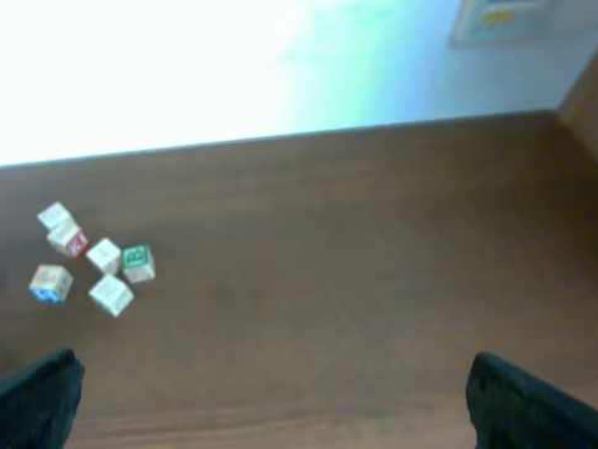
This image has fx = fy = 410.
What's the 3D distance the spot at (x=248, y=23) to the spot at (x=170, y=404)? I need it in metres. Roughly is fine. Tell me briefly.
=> The distance from the spot at (x=248, y=23) to the spot at (x=170, y=404) is 0.45 m.
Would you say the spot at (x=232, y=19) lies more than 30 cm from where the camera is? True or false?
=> True
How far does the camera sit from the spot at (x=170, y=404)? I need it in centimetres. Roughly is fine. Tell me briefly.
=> From the lens, the spot at (x=170, y=404) is about 40 cm away.
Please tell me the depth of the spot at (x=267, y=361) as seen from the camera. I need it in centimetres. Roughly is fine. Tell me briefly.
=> Looking through the camera, the spot at (x=267, y=361) is about 43 cm away.
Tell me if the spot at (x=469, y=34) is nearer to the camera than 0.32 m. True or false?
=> False
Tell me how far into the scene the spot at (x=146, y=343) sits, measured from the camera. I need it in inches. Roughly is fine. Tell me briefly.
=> The distance from the camera to the spot at (x=146, y=343) is 17 in.
